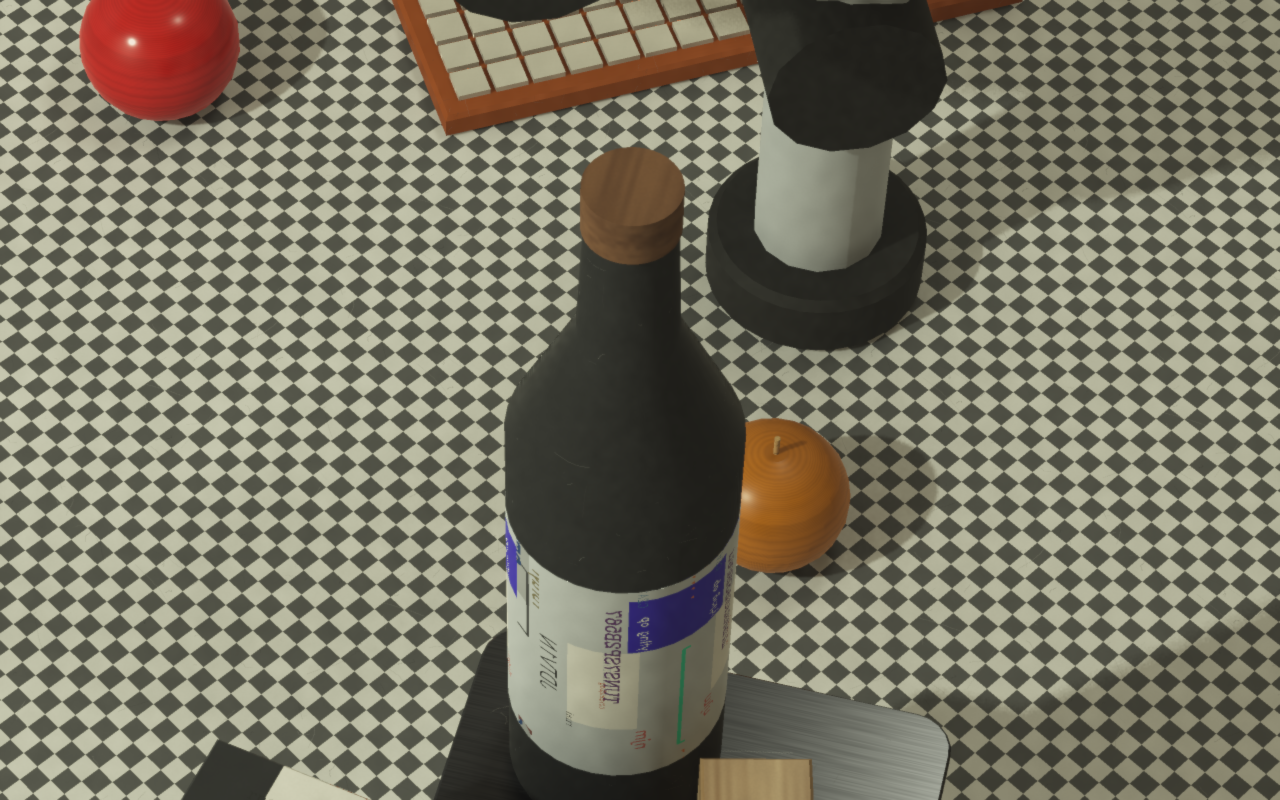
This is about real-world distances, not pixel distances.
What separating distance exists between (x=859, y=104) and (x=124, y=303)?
0.365m

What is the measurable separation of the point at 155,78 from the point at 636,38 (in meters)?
0.237

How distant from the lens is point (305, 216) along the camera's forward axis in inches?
62.06

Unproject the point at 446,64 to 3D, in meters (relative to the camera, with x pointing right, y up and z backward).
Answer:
(-0.094, 0.163, -1.615)

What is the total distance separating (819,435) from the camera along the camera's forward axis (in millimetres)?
1439

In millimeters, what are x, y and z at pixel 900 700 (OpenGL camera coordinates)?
(111, -128, -1419)

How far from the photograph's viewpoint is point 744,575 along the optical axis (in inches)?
57.33

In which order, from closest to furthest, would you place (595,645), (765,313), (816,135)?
1. (595,645)
2. (816,135)
3. (765,313)

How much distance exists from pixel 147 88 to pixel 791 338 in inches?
12.84

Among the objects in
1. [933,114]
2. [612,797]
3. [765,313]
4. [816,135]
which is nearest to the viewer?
[612,797]

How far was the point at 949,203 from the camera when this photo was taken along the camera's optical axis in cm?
159.0

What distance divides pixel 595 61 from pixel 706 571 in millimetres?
602

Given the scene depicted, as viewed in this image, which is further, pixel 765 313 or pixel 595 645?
pixel 765 313

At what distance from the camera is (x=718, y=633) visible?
110.0 centimetres

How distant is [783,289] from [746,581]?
0.142 m

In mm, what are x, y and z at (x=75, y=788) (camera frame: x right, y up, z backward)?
(-234, -161, -1383)

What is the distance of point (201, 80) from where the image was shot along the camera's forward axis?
5.160ft

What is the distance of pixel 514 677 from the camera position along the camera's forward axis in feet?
3.714

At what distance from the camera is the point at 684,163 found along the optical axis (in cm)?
160.2

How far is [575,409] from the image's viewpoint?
3.302ft

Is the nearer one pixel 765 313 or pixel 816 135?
pixel 816 135

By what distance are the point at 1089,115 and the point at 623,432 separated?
2.225 ft
